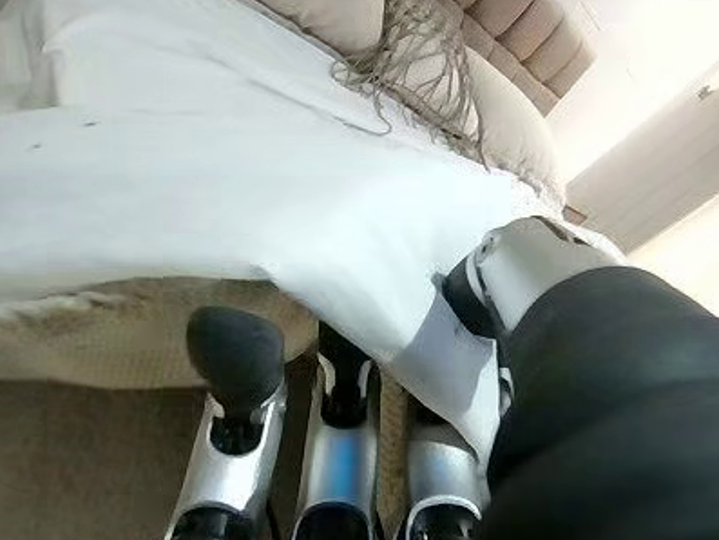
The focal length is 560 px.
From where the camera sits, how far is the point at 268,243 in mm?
92

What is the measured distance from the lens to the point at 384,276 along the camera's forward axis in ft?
0.33

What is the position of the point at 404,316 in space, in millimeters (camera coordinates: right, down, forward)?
(8, 8, 98)

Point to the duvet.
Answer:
[87,207]

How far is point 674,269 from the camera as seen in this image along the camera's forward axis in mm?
2878

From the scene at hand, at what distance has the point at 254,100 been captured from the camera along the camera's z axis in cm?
76.5

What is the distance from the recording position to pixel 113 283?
9.8 cm

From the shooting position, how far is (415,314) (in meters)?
0.10

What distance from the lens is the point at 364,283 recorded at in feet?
0.31

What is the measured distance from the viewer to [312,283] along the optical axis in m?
0.09

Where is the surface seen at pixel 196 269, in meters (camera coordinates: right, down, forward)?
(-0.026, 0.000, 0.093)
